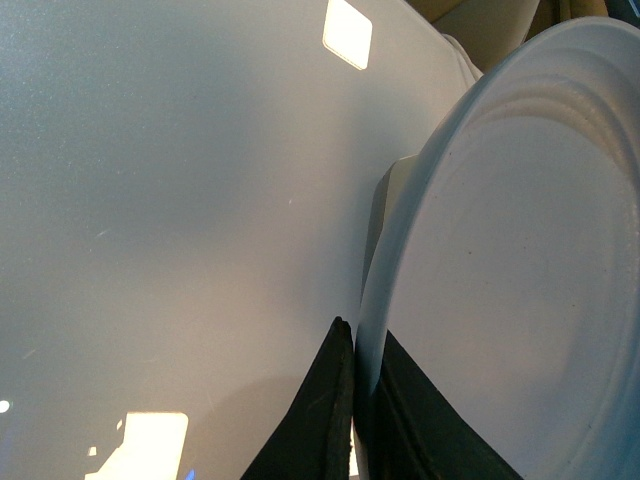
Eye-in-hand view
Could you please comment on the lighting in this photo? The lighting is fairly dim and uneven, with bright reflections glaring off the smooth grey surface.
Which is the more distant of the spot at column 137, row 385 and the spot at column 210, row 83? The spot at column 210, row 83.
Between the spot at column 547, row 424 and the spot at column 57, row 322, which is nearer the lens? The spot at column 547, row 424.
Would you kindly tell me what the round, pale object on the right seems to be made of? It seems to be made of smooth plastic or a glazed ceramic.
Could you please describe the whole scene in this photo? A dark two-fingered gripper is at the bottom of the view, with the rim of a round, pale plate or similar dish between its fingers. Behind it is a smooth, pale grey surface with bright reflections on it. A few brown and tan shapes can be seen in the top right corner.
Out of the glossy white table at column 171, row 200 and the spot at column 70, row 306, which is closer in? The spot at column 70, row 306.
